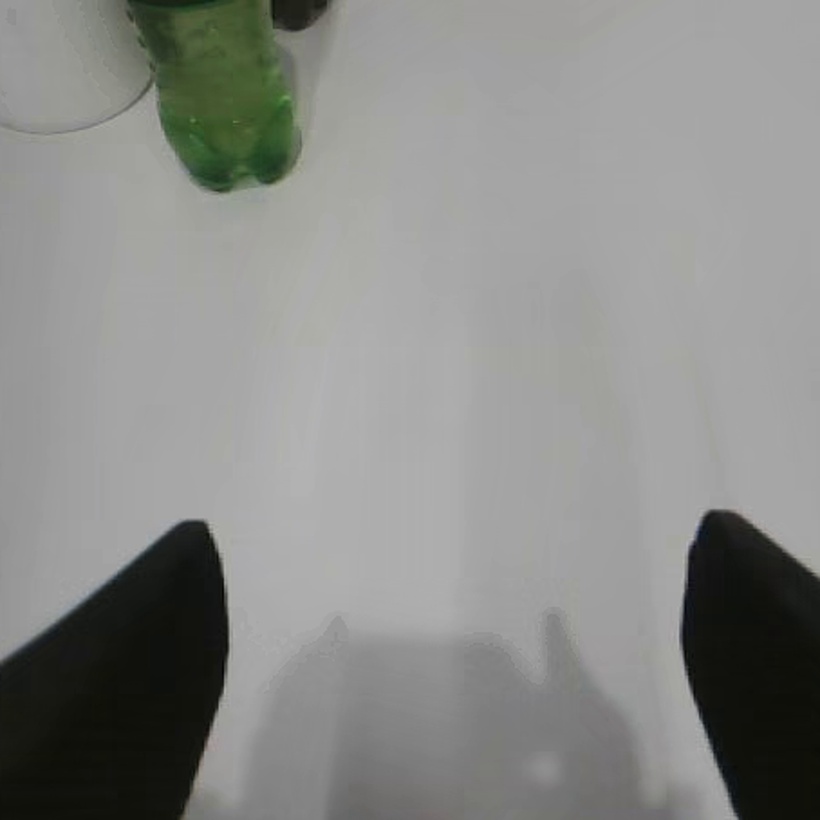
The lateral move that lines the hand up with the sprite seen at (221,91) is 0.092 meters to the left.
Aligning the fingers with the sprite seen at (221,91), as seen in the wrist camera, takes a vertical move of 0.038 meters up.
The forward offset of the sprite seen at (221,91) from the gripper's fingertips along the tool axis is 0.286 meters.
